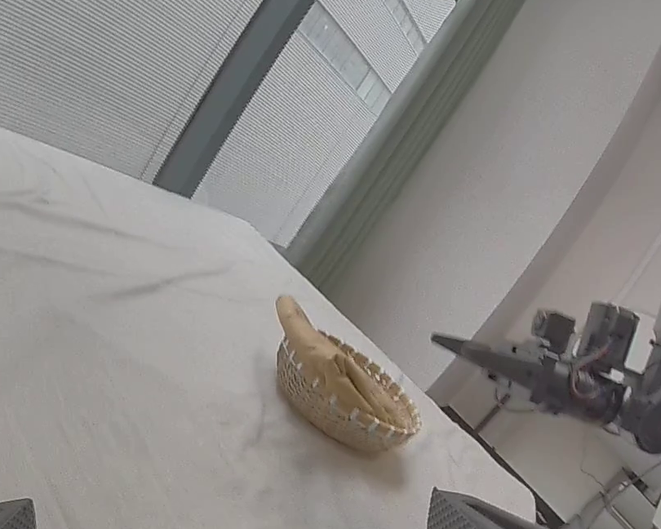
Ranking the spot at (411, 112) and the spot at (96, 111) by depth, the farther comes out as the spot at (411, 112).
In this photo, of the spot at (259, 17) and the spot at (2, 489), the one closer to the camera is the spot at (2, 489).
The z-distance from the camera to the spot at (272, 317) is 3.1 ft.
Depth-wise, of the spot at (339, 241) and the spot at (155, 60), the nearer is the spot at (155, 60).
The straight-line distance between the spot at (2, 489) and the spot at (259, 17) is 5.3 ft.
